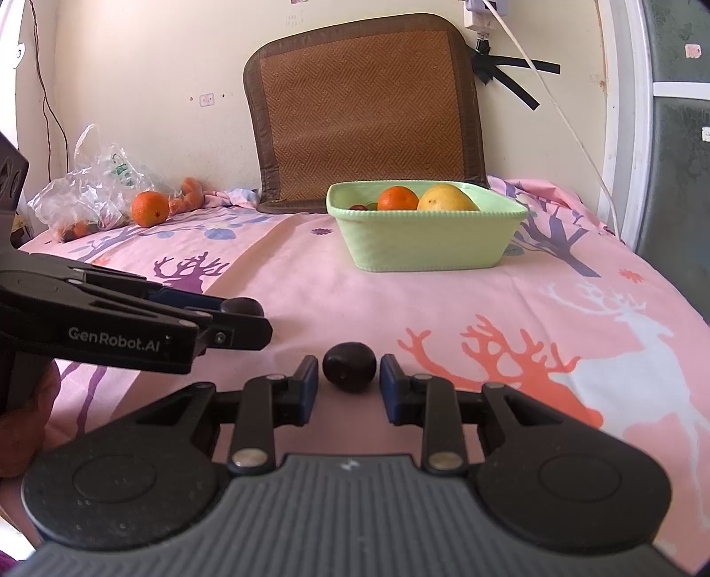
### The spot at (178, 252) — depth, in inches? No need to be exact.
About 14 inches

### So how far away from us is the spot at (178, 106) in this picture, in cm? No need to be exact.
About 54 centimetres

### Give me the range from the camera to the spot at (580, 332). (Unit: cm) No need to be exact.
About 18 centimetres

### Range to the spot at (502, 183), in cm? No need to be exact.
About 48 centimetres

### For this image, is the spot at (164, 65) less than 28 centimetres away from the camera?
Nope

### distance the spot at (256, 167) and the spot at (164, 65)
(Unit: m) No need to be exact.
About 0.33 metres

